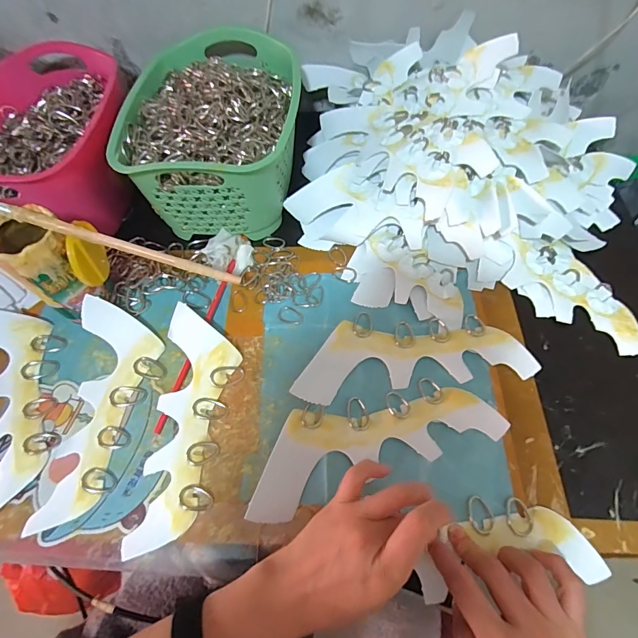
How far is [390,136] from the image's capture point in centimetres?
44.4

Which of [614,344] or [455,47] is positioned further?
[455,47]

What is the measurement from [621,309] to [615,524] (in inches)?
8.45

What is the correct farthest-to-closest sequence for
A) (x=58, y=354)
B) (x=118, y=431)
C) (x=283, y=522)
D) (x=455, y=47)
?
(x=455, y=47) → (x=58, y=354) → (x=118, y=431) → (x=283, y=522)

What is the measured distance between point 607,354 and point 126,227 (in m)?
0.581

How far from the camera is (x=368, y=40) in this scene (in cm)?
53.4

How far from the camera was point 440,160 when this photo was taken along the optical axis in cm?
41.5

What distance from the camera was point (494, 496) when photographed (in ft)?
1.087

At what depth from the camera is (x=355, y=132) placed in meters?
0.486

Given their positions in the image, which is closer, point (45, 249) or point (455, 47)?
point (45, 249)

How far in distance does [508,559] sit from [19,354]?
1.648ft

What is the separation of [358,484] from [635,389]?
0.293m

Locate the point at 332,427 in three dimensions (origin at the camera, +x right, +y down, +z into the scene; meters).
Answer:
(0.013, 0.103, 0.368)

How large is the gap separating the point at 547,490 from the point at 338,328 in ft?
0.778

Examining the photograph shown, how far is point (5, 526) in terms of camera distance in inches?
13.66

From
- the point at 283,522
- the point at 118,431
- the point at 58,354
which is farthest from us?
the point at 58,354

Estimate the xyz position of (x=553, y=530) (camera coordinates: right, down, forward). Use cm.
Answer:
(19.0, 17.1, 31.6)

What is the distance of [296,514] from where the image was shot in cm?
33.5

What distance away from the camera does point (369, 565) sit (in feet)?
0.812

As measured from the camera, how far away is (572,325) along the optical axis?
1.334 feet

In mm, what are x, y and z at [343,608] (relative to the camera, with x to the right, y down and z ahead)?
(16, 186, 251)

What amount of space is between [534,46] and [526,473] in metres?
0.569
